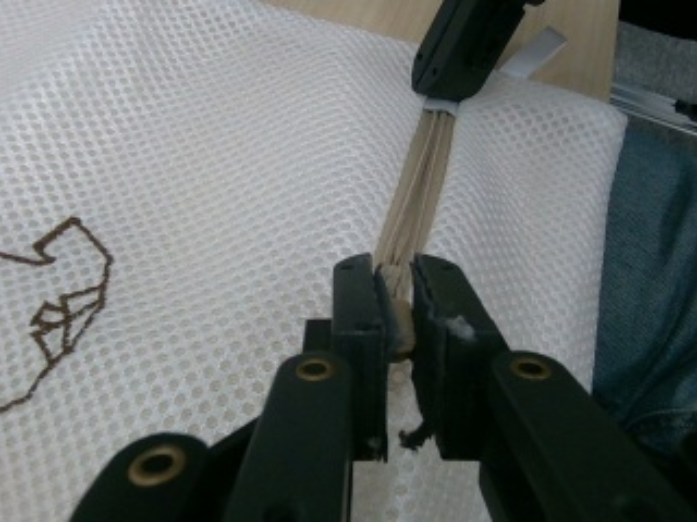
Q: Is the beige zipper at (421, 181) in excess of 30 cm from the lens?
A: no
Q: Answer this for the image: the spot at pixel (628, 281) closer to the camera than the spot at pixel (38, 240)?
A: no
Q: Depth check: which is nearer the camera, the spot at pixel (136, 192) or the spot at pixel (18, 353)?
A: spot at pixel (18, 353)
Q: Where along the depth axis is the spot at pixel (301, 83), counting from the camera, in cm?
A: 18.8
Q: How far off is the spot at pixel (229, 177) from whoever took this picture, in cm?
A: 16.6
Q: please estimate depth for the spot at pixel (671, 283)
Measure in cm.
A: 23.6
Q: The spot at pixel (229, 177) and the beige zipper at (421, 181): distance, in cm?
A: 6.7
